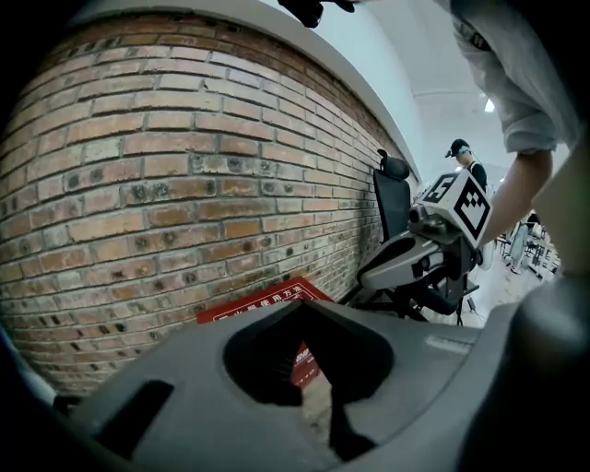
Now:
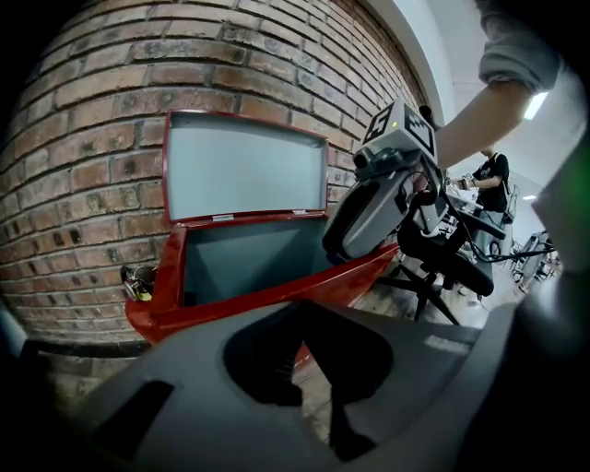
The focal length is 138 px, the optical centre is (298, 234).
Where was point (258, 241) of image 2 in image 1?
hidden
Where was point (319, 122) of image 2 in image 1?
[284, 216]
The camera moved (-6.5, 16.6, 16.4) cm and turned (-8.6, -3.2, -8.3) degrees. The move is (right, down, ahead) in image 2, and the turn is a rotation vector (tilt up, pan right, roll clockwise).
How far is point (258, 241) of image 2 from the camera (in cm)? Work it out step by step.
In image 1: hidden, so can't triangulate
Depth ≈ 30.1 cm
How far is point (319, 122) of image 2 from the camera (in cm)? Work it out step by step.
In image 1: (284, 216)
Lens distortion: too large to triangulate
Depth ≈ 31.6 cm
